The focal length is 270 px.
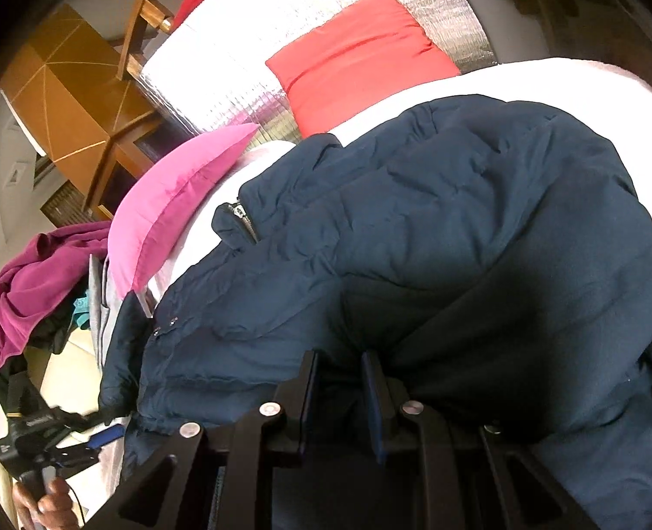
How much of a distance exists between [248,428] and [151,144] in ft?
3.205

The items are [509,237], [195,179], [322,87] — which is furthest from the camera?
[322,87]

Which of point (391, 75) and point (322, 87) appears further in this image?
point (322, 87)

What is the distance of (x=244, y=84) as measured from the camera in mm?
657

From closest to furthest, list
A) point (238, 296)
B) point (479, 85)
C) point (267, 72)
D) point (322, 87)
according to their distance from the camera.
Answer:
point (238, 296)
point (479, 85)
point (322, 87)
point (267, 72)

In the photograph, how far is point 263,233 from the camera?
0.234 m

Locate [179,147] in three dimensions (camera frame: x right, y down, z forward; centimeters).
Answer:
(-28.5, -23.3, 42.6)

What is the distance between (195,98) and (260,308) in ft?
2.886

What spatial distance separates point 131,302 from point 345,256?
336 mm

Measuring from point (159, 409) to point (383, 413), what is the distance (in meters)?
0.218

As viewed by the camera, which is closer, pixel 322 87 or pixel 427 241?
pixel 427 241

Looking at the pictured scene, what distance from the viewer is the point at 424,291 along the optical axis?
101mm

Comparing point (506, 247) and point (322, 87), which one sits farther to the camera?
point (322, 87)

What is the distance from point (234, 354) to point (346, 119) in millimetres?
474

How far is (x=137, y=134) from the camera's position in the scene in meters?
0.645

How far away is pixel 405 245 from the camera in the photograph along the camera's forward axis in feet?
0.365

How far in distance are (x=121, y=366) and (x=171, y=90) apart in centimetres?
86.6

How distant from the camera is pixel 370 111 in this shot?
15.48 inches

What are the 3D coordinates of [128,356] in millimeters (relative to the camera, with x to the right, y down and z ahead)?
(-252, 108, 254)

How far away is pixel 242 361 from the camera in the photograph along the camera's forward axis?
14.1 cm

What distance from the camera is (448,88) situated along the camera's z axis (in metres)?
0.294

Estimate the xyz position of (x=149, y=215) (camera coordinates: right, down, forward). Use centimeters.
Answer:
(-30.0, -8.9, 37.5)

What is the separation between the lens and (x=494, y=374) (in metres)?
0.068
